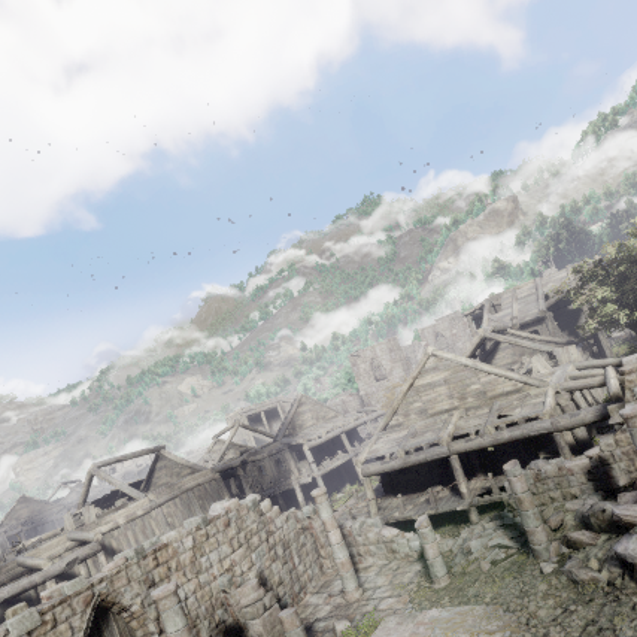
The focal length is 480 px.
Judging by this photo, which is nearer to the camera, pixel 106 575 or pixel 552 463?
pixel 106 575

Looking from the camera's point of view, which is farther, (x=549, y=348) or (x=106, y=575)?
(x=549, y=348)

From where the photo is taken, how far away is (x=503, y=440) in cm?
1789

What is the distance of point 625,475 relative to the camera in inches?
548

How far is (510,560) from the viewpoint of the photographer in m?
13.6

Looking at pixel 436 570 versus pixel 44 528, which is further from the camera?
pixel 44 528

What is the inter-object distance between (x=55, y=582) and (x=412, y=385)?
17.9m

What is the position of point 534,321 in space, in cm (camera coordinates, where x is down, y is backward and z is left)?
(47, -3537, -1653)

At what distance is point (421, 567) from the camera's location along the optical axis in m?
16.5

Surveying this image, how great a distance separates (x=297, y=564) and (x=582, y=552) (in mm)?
10566

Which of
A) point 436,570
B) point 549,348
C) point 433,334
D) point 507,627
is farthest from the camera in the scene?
point 433,334

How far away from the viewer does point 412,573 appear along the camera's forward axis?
16.3m

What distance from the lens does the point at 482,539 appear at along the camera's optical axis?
15.0m

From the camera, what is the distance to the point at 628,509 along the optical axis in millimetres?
11115

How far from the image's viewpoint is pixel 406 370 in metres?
54.0

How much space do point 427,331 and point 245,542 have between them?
63.7m

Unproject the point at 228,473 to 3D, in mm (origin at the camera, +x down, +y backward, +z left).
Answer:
(11153, -33131, 6185)

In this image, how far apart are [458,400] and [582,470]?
7185mm

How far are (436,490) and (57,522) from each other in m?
58.6

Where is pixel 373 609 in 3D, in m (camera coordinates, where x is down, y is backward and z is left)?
(9.63, -14.75, -1.84)

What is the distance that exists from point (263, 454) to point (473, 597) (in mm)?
27409

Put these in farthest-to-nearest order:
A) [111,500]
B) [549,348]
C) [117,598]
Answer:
[111,500]
[549,348]
[117,598]

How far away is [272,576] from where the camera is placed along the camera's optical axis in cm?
1662
